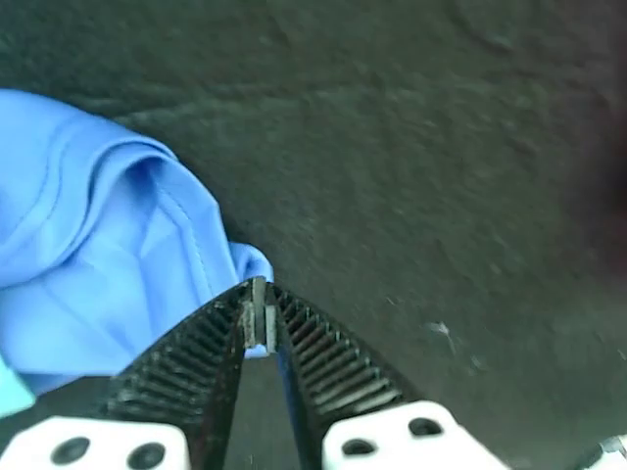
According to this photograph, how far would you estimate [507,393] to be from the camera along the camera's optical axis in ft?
0.733

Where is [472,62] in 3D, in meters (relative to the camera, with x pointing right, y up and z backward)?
(0.061, 0.059, -0.160)

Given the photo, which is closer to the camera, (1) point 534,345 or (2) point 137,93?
(2) point 137,93

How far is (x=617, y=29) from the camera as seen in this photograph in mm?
158

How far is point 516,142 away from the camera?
172 mm

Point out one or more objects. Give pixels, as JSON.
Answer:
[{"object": "blue shirt", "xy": [98, 265]}]

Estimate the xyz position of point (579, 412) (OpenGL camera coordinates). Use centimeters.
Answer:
(14.6, -9.7, -23.5)

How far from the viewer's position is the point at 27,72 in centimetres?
15.0

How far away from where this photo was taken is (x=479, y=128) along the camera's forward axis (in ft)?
0.557

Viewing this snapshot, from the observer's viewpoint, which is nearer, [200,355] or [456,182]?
[200,355]

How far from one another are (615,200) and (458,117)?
7.8cm

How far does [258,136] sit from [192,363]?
9.3 centimetres

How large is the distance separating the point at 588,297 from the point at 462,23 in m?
0.136

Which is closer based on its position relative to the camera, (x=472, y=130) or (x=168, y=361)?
(x=168, y=361)

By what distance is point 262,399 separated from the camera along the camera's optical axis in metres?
0.218

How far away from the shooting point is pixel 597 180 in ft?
0.590

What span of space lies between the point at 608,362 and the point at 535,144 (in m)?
0.128

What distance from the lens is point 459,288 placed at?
19.5 cm
